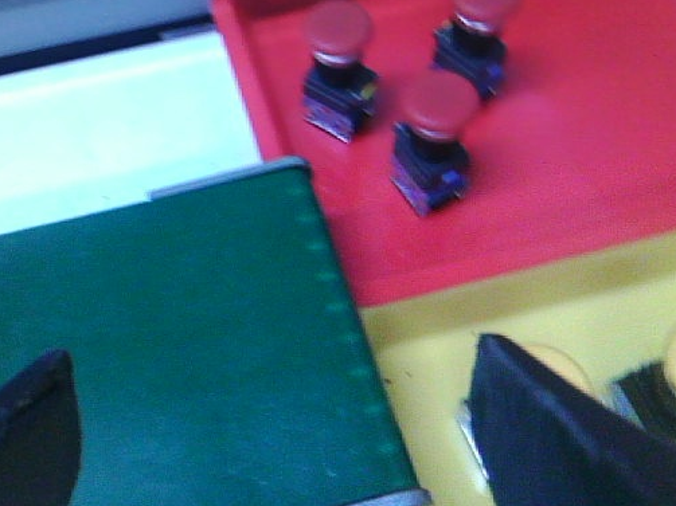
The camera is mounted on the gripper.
Poking the red plastic tray seen at (586, 148) so it moves away from the image's vertical centre line: right or left side? -> left
Fill the blank with left or right so the sentence is correct for the camera view: 'The gripper is not to the ___ of the round red push button seen at (440, 101).' -> right
